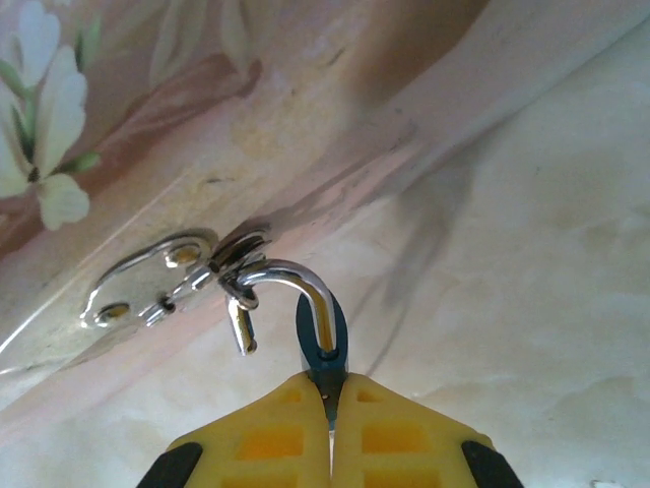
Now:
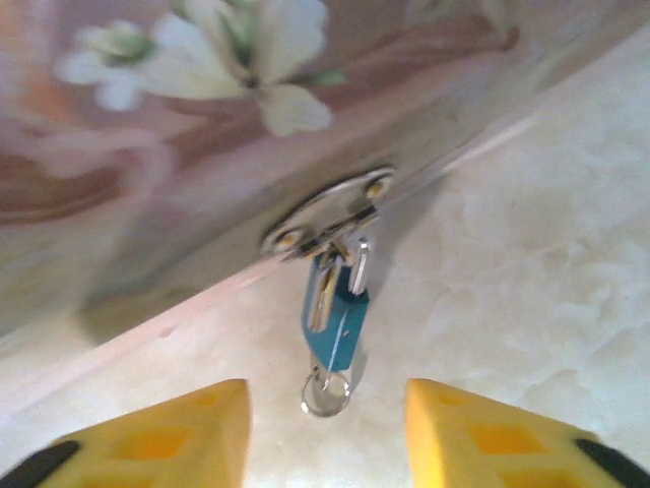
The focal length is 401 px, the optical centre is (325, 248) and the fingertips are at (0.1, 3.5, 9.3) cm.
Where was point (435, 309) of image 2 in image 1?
[441, 304]
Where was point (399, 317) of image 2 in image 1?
[402, 314]
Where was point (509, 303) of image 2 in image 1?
[536, 294]
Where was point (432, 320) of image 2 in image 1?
[438, 317]
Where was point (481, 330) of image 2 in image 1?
[501, 328]
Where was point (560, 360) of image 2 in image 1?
[608, 363]
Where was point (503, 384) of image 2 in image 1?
[531, 391]
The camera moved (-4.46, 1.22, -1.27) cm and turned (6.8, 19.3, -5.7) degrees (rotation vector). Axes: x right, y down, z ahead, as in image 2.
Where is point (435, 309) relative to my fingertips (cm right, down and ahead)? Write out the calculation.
Match in image 1: (441, 304)
Lens distortion: small
With the camera's turn undone = (441, 304) rotated by (-6.8, -19.3, 5.7) degrees = (296, 355)
Parallax in x = 296 − 435 = -139 px
Pixels from centre = 296 − 325 = -29 px
Depth = (focal length × move right − pixels from centre × move ahead) / parallax = (401 × (-4.46) − (-29) × (-1.27)) / (-139) = (-1788.46 − 36.83) / (-139) = -1825.29 / (-139) = 13.1 cm
Right of the camera = (x − centre x) × depth / focal length = (435 − 325) × 13.1 / 401 = 3.6 cm
Down from the camera = (y − centre y) × depth / focal length = (309 − 248) × 13.1 / 401 = 2.0 cm
Offset = (right, down, depth) − fingertips = (3.6, 2.0, 13.1) − (0.1, 3.5, 9.3) = (3.5, -1.5, 3.8) cm
If I closed now, would that point be between the fingertips? no
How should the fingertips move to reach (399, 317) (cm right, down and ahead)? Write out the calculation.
Match in image 1: (402, 314)
Lens distortion: small
With the camera's turn undone = (402, 314) rotated by (-6.8, -19.3, 5.7) degrees = (256, 365)
Parallax in x = 256 − 399 = -143 px
Pixels from centre = 256 − 325 = -69 px
Depth = (focal length × move right − pixels from centre × move ahead) / parallax = (401 × (-4.46) − (-69) × (-1.27)) / (-143) = (-1788.46 − 87.63) / (-143) = -1876.09 / (-143) = 13.1 cm
Right of the camera = (x − centre x) × depth / focal length = (399 − 325) × 13.1 / 401 = 2.4 cm
Down from the camera = (y − centre y) × depth / focal length = (317 − 248) × 13.1 / 401 = 2.3 cm
Offset = (right, down, depth) − fingertips = (2.4, 2.3, 13.1) − (0.1, 3.5, 9.3) = (2.3, -1.2, 3.8) cm
If I closed now, would that point be between the fingertips? no
